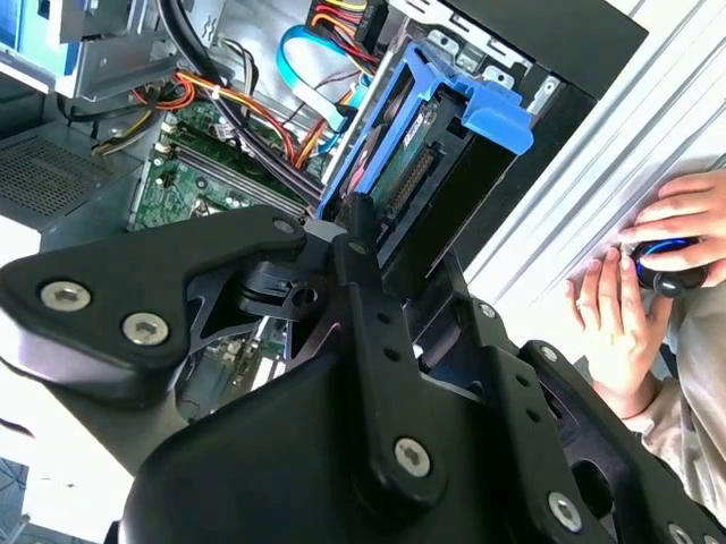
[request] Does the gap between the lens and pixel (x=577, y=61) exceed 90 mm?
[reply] Yes.
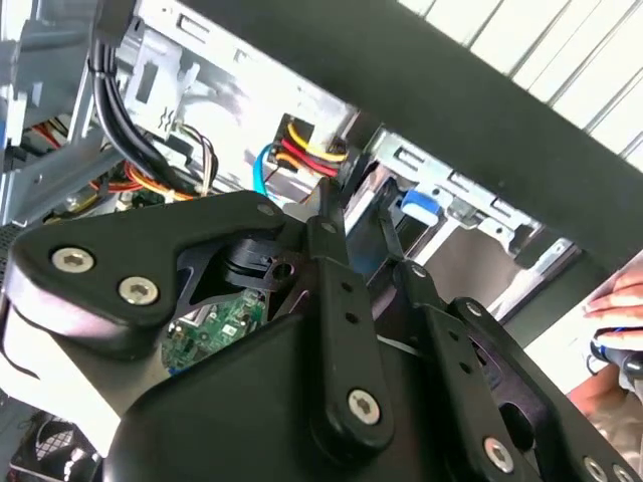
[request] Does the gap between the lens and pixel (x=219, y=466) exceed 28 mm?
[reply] Yes.
